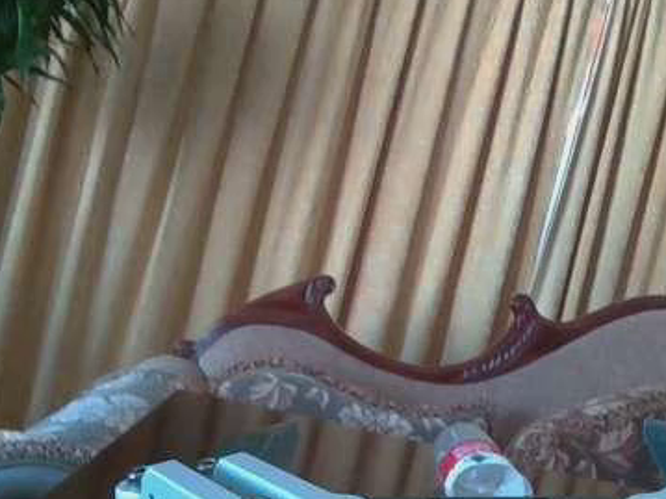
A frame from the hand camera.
The depth of the spot at (550, 32) is 2.52 m.
Of the spot at (0, 255) and the spot at (657, 310), the shallower in depth is the spot at (657, 310).
The range from the camera to the spot at (486, 319) is 2.54 m.
The depth of the spot at (318, 34) is 2.56 m.
The estimated depth of the spot at (145, 355) from the camera is 2.59 m.
The depth of the spot at (576, 28) is 2.52 m.
